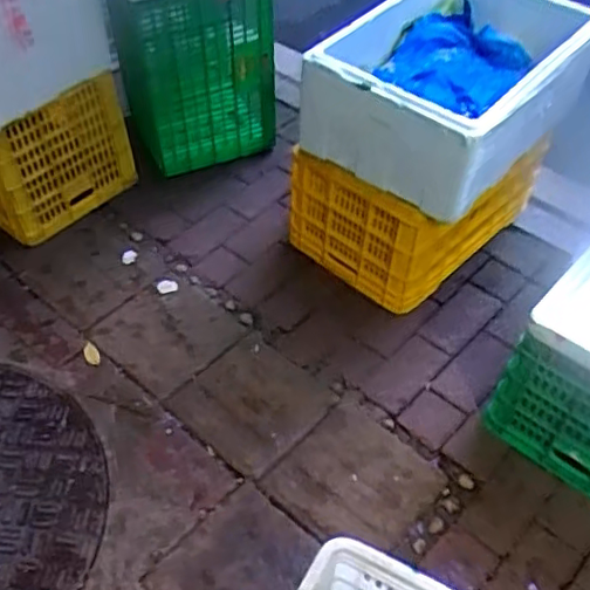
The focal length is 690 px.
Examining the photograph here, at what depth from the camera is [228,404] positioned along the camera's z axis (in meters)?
1.557

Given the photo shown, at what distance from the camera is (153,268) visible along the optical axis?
178.2 centimetres

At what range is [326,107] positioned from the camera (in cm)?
148.4

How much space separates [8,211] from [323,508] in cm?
119.7

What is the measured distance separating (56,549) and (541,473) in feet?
3.252

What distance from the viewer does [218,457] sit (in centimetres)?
144.1

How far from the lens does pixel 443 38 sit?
1.648m

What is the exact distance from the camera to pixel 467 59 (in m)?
1.641

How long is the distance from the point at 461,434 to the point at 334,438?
270 mm

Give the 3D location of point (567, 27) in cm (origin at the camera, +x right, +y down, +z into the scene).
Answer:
(58.5, -57.6, 157.1)

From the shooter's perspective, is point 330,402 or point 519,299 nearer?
point 330,402

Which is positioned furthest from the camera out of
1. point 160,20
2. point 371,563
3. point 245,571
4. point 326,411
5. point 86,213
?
point 86,213

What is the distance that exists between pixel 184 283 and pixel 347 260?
0.414 metres

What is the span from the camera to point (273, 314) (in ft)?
5.513

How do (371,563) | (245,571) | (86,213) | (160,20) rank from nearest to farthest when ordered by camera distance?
(371,563), (245,571), (160,20), (86,213)

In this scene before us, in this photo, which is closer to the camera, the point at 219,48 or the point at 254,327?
the point at 254,327

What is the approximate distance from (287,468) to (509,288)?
0.747 metres

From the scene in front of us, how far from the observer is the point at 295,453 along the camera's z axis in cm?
145.5

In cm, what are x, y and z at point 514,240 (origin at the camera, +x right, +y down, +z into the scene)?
(57.8, -14.2, 187.9)

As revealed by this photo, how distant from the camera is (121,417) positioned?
1.515 meters

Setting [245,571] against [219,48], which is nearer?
[245,571]

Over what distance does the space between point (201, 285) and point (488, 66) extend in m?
0.846

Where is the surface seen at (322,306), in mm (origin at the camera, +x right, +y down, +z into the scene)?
(67, 28, 1706)
